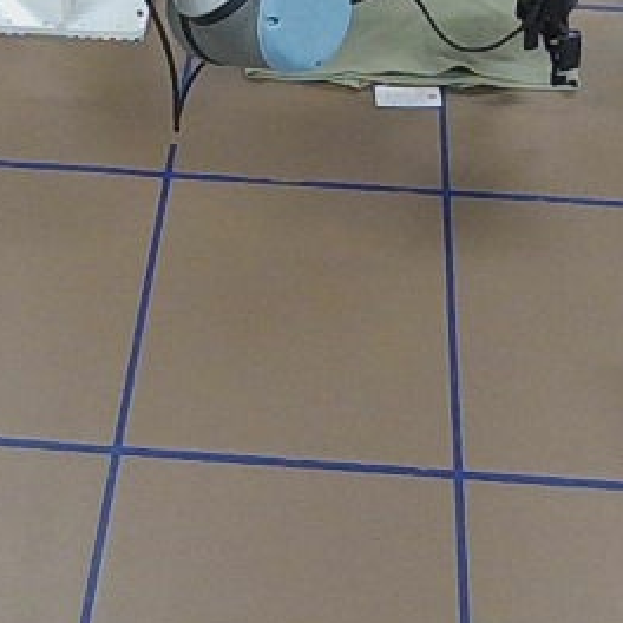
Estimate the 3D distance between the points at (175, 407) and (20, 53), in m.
0.661
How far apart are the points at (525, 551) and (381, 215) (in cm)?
46.6
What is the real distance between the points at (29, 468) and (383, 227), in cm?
54.5
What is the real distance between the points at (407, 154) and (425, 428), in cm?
41.4
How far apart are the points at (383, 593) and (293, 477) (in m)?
0.156
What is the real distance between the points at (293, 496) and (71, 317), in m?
0.364
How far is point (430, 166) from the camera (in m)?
1.264
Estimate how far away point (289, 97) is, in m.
1.339
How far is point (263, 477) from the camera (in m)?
1.003
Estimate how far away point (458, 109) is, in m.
1.326
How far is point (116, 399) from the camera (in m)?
1.057
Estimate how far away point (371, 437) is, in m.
1.030
